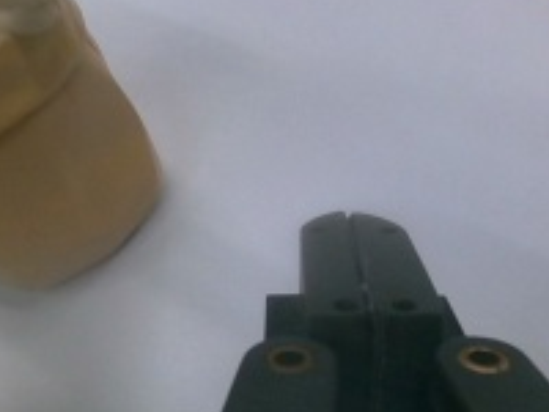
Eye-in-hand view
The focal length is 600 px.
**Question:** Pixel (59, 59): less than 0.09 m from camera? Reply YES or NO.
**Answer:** NO

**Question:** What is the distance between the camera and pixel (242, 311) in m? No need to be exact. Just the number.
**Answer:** 0.17

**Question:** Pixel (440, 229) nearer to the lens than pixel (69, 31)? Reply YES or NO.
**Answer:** NO

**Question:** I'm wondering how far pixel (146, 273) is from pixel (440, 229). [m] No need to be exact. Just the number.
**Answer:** 0.09

